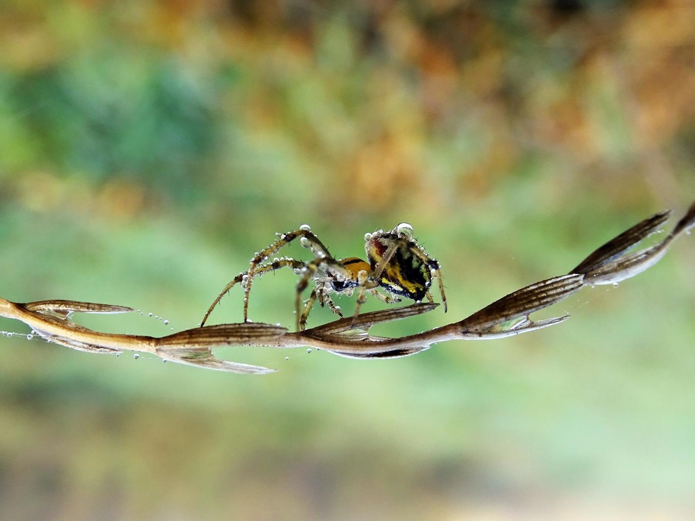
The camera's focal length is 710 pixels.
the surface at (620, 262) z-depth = 3.1 centimetres
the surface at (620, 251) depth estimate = 3.1 centimetres
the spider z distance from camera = 4.3 centimetres
